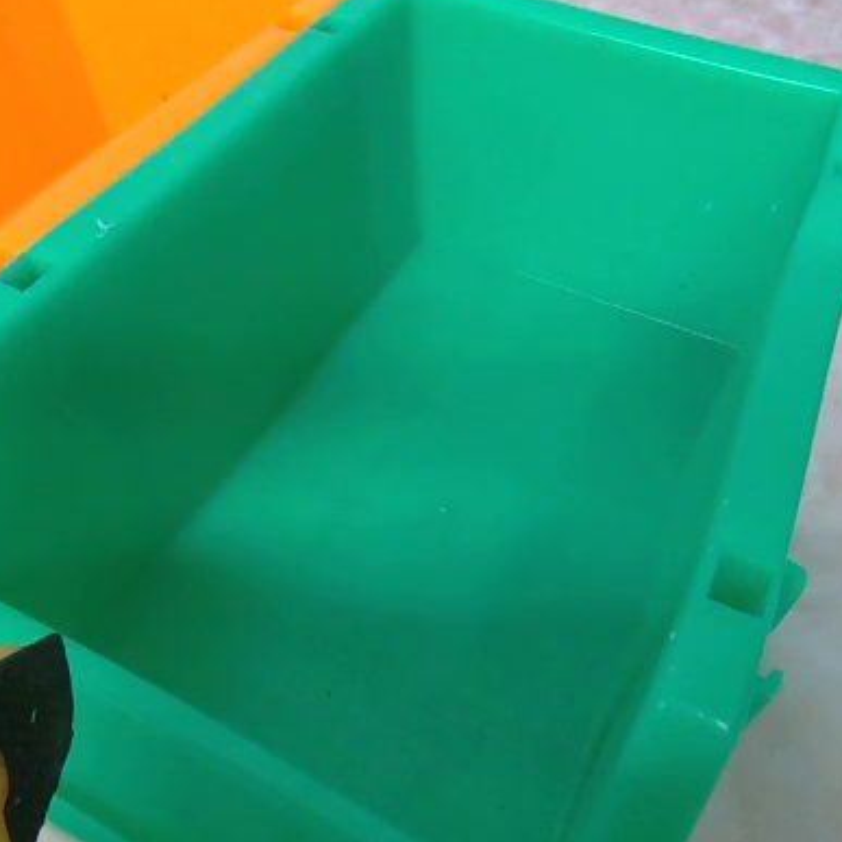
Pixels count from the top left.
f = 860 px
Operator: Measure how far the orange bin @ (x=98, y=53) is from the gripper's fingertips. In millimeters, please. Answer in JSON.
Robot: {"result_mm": 238}
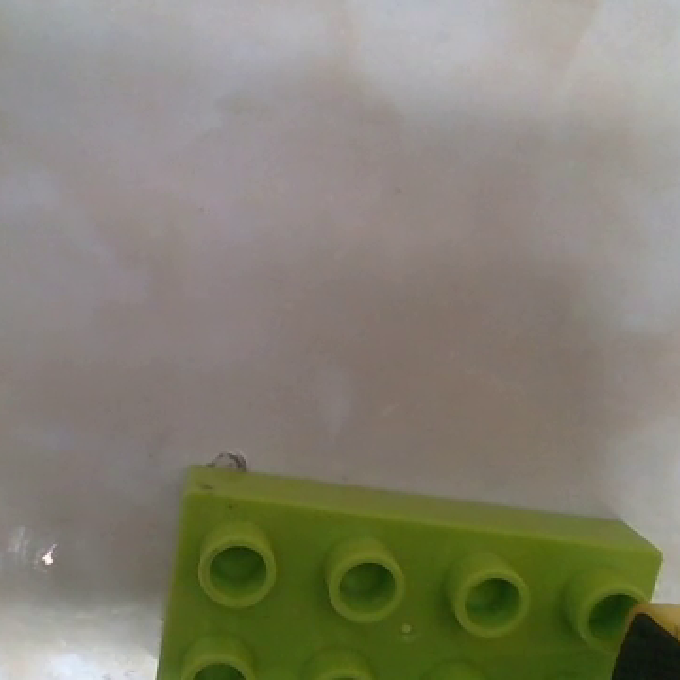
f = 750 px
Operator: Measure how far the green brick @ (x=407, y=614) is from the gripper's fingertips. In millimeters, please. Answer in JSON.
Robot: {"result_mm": 21}
